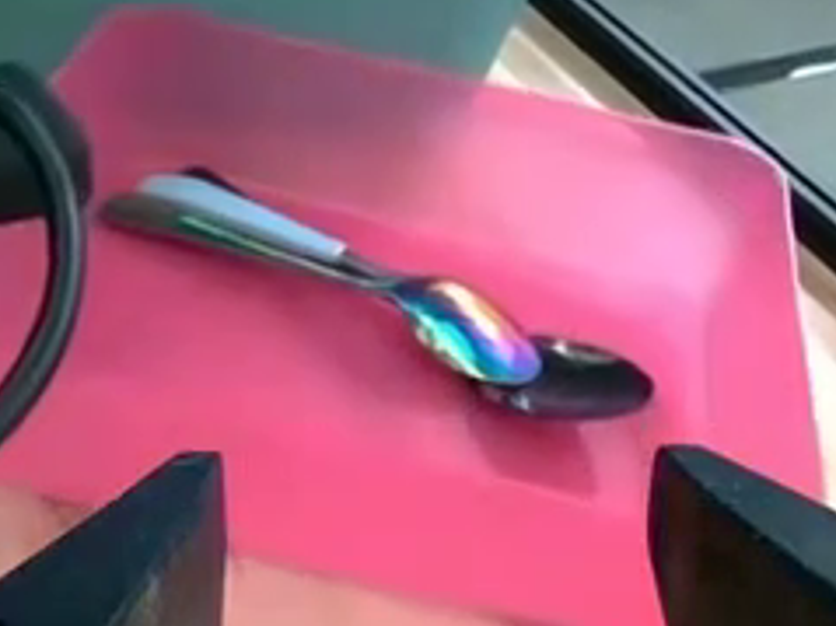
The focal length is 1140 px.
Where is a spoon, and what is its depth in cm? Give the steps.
Pixel: (543, 375)
Endpoints: (137, 187), (627, 411)
Apparent size = √((627 − 137)² + (411 − 187)²) = 539 px
Real size ≈ 19.7 cm
Depth = focal length × real size ÷ apparent size = 1140 × 19.7 ÷ 539 = 41.7 cm
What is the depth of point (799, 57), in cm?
244.8
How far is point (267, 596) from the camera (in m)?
0.336
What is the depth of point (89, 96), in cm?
42.8
